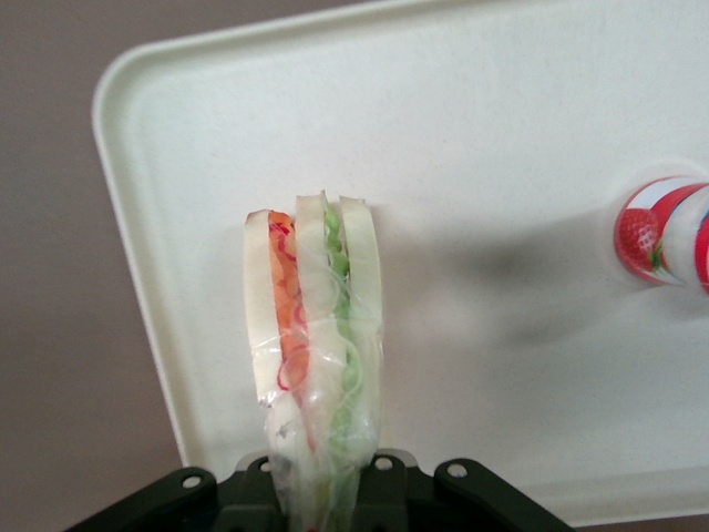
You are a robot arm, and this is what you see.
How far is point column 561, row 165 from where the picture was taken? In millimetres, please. about 198 mm
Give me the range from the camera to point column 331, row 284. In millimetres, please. about 131 mm
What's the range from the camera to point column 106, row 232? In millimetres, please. about 215 mm
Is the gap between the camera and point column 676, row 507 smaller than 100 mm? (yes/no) no
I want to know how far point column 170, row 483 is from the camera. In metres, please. about 0.105 m
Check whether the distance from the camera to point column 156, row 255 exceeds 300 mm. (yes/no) no
